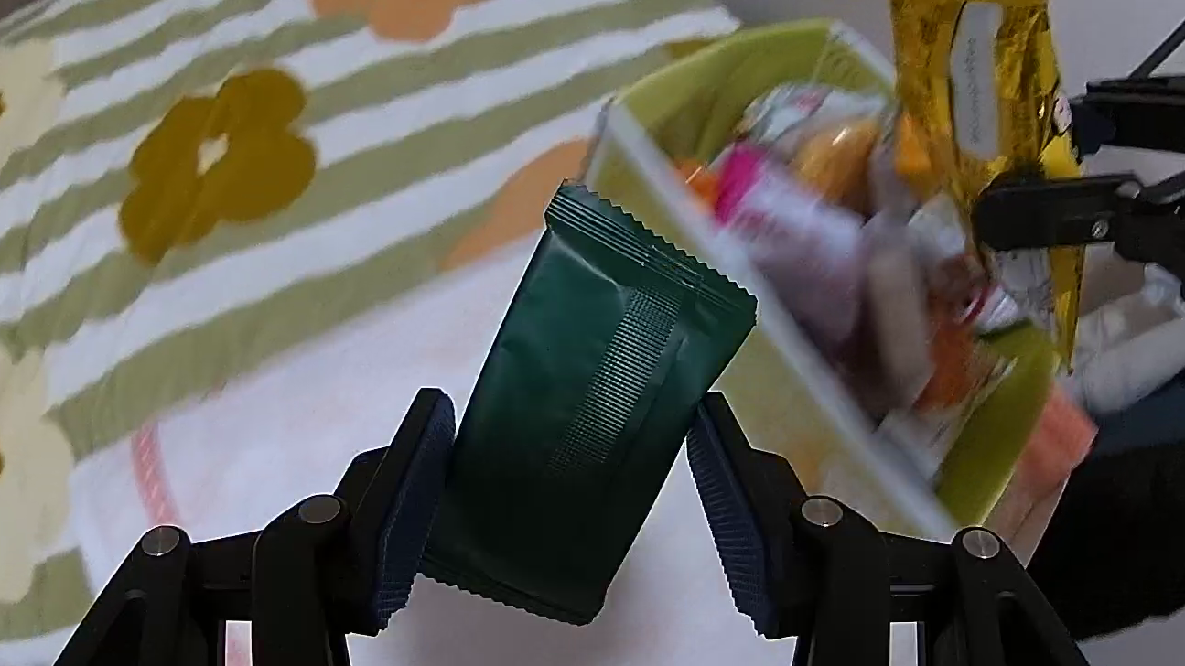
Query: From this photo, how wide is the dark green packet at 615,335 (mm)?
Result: Roughly 47 mm.
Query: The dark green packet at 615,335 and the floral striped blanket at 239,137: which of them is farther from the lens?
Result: The floral striped blanket.
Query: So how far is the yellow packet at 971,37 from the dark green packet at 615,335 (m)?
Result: Roughly 0.130 m.
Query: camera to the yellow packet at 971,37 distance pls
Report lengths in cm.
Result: Roughly 12.1 cm.
